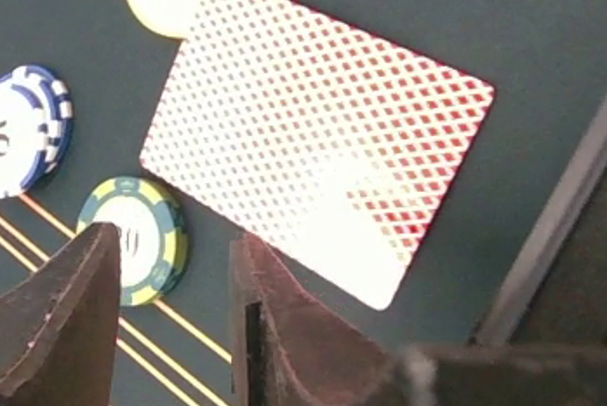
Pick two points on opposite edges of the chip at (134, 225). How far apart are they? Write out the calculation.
Actual size ~ 4.0 cm
Opposite edges: (107, 179), (170, 288)
Size in pixels = sqrt((170 - 107)**2 + (288 - 179)**2) = 126 px
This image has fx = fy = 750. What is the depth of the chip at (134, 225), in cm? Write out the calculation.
Distance from the camera = focal length * actual size / size in pixels = 750 * 4.0 / 126 = 23.8 cm
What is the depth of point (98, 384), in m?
0.137
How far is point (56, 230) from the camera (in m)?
0.257
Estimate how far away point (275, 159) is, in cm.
20.8
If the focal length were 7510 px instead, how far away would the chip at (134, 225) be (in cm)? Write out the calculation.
Distance from the camera = focal length * actual size / size in pixels = 7510 * 4.0 / 126 = 238.4 cm
